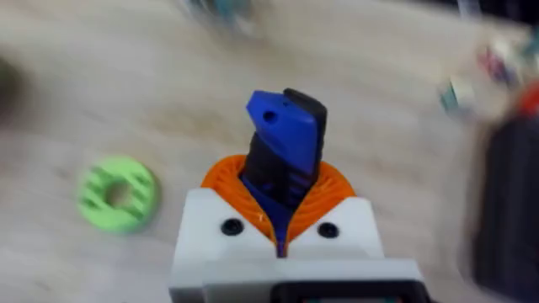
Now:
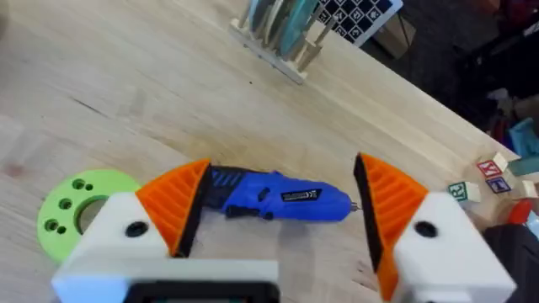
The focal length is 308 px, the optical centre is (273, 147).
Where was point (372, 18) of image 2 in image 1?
out of view
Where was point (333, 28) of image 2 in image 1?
out of view
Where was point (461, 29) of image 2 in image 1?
out of view
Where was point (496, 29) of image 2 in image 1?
out of view
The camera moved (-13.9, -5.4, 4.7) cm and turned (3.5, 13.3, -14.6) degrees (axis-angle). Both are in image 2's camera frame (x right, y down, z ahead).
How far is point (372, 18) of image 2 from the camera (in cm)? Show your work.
Same point in image 1: out of view, so can't triangulate
Depth ~ 129.5 cm
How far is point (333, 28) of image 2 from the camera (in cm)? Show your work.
Same point in image 1: out of view, so can't triangulate
Depth ~ 137.6 cm
